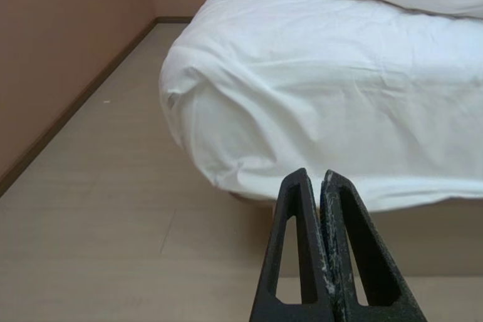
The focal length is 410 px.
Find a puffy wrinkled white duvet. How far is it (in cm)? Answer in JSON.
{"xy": [320, 80], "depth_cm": 64.7}
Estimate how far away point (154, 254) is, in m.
1.050
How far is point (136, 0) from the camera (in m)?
2.265
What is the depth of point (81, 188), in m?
1.267
